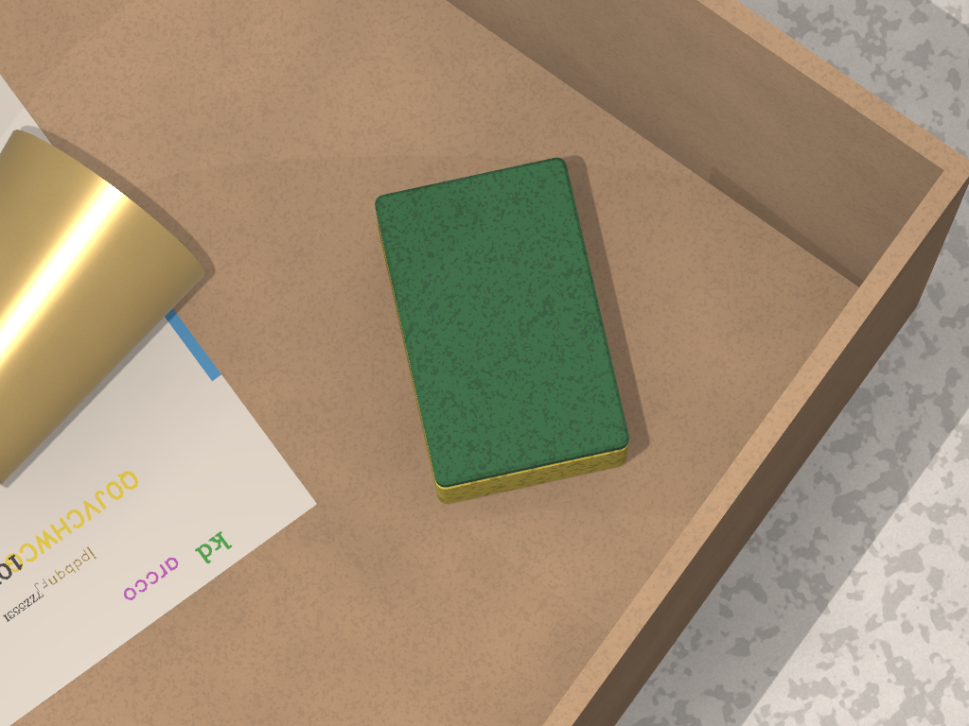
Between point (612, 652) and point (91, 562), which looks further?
point (91, 562)

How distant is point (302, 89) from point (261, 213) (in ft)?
0.129

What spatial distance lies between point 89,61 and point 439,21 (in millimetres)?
104

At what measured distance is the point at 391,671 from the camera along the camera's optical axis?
4.036ft

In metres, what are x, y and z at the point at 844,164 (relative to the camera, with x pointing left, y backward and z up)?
(-0.096, -1.142, 0.053)

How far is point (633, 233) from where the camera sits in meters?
1.255

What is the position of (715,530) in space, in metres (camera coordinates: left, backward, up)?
(-0.058, -1.079, -0.042)

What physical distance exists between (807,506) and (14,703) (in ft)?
0.774

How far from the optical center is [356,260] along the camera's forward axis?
1254 millimetres

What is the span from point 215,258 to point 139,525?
0.082 meters

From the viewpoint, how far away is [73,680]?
123.0 cm

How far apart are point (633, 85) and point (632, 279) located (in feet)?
0.217

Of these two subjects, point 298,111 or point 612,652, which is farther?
point 298,111

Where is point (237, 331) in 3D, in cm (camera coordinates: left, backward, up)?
(7.2, -125.0, 0.9)

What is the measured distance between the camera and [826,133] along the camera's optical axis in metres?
1.127

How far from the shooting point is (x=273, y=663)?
123.1 cm

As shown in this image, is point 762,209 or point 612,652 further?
point 762,209

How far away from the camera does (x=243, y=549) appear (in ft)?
4.059

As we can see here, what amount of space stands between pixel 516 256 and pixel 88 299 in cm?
12.3

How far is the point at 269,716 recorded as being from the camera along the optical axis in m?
1.228

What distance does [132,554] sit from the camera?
1237mm
